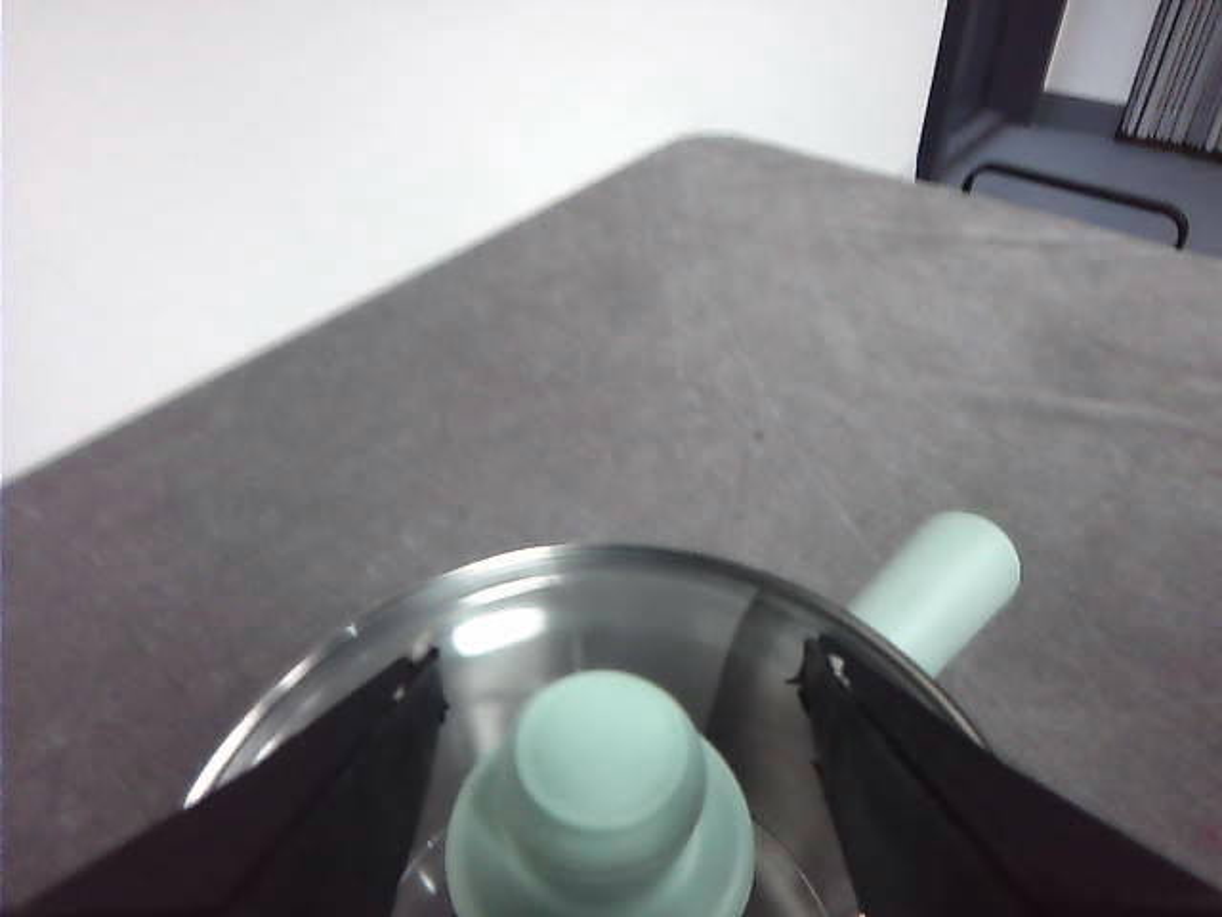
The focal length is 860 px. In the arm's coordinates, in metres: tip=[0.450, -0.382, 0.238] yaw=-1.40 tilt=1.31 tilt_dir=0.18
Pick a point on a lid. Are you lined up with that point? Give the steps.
Lid: pixel (711, 629)
Where the gripper would land if it went straight down: (637, 734)
Offset right in the image: about 0.017 m
Offset up in the image: about 0.065 m
Image right, in the arm's axes = (cos(yaw), sin(yaw)) = (cos(-1.40), sin(-1.40)) = (0.170, -0.985)
Image up, in the arm's axes = (-sin(yaw), cos(yaw)) = (0.985, 0.170)
Move = offset right * image right + offset up * image up = 0.017 * (0.170, -0.985) + 0.065 * (0.985, 0.170) = (0.067, -0.006) m
New position = tip + move = (0.450, -0.382) + (0.067, -0.006) = (0.517, -0.388) m
Distance to move = sqrt(0.067^2 + (-0.006)^2) = 0.067 m
Lined up (within 0.02 m)? 0.067 >= 0.02, so no
